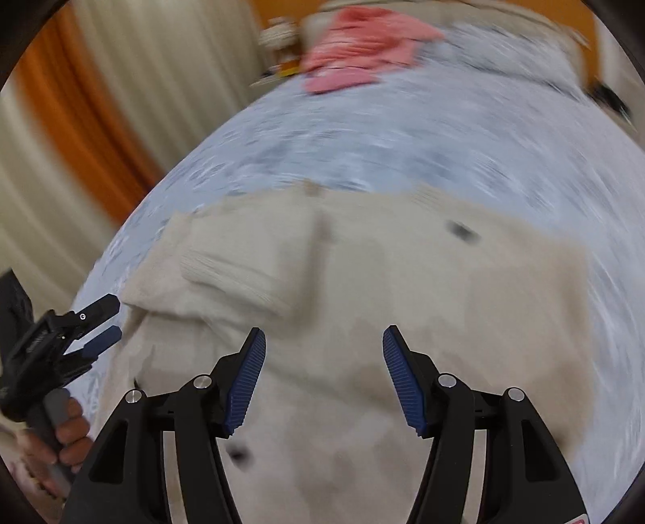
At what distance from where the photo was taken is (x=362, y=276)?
0.224 m

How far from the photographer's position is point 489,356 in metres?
0.152

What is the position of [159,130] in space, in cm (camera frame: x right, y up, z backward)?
(-88.8, 76.2, -96.8)

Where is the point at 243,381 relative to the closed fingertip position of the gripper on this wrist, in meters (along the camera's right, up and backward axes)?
(-0.030, -0.003, 0.047)

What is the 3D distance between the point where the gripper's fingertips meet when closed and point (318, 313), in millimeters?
81

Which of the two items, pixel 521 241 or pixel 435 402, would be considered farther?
pixel 521 241

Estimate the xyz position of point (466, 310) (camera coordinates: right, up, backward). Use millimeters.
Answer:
(118, -32, -181)

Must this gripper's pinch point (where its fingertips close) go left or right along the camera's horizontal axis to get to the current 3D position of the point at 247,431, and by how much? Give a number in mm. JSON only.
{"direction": "left", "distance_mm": 62}

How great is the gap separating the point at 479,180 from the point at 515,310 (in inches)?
7.29

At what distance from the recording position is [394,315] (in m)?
0.193

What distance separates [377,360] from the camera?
0.174 meters

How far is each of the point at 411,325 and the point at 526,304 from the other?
112 millimetres

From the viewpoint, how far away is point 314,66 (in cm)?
84.9

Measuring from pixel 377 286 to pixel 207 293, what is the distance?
0.167 meters

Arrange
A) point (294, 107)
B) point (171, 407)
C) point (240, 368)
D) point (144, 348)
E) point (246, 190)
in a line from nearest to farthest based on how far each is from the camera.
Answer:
point (171, 407)
point (240, 368)
point (144, 348)
point (246, 190)
point (294, 107)

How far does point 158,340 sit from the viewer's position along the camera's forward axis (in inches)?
9.41

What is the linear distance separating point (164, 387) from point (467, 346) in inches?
11.25

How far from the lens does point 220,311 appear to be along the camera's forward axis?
0.744 ft

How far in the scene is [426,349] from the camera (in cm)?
16.8

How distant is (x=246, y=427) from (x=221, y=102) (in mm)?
1771

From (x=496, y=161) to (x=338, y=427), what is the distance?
0.389 metres

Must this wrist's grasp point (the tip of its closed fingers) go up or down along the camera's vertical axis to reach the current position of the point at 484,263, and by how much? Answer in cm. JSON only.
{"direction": "up", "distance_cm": 4.4}

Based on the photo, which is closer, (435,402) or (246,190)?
(435,402)

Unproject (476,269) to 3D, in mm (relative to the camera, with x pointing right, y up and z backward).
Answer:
(140, 2, -201)

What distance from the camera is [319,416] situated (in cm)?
16.0

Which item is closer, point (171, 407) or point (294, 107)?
point (171, 407)

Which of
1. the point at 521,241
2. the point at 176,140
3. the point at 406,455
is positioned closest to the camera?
the point at 406,455
